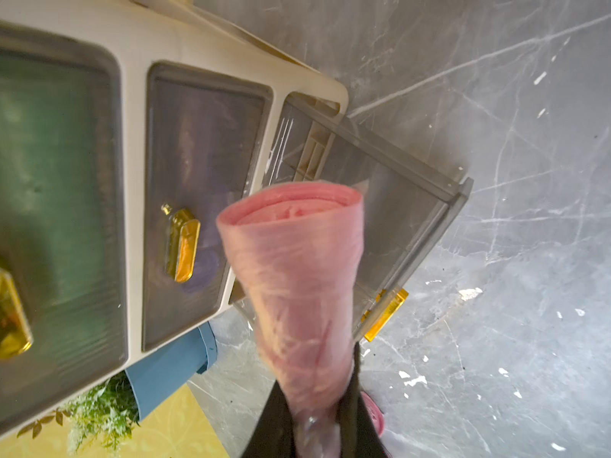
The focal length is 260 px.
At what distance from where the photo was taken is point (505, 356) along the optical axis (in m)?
0.186

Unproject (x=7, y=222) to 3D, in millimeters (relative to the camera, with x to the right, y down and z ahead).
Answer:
(-119, -2, 104)

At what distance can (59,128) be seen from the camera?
103 millimetres

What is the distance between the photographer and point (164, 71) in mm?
114

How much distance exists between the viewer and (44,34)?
0.285ft

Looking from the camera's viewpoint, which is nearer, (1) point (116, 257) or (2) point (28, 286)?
(2) point (28, 286)

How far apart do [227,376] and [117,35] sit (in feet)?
1.592

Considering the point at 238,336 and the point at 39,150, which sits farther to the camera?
the point at 238,336

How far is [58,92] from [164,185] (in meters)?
0.053

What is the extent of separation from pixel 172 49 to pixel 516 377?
0.929ft

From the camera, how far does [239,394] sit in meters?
0.448

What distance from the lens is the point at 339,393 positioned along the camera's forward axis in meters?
0.075

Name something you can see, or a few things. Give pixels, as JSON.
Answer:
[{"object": "pink trash-bag roll", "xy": [293, 257]}]

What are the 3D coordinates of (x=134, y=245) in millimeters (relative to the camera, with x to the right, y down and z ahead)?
(-97, 9, 147)

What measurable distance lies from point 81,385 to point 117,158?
147 mm

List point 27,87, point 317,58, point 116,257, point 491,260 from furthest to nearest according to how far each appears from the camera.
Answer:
point 317,58 → point 491,260 → point 116,257 → point 27,87

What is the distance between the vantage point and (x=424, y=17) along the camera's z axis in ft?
0.561

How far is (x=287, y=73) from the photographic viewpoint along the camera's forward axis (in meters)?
0.162
